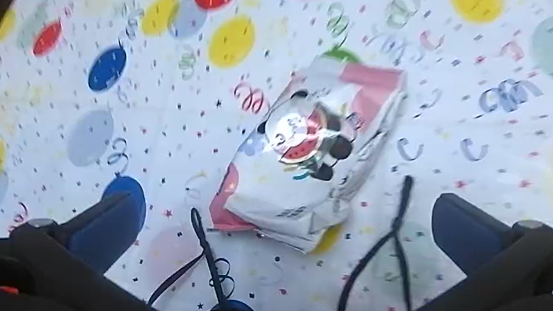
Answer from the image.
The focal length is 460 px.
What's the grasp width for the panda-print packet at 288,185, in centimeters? Probably around 7.0 centimeters.
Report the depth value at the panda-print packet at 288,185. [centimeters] I'd estimate 24.8 centimeters.
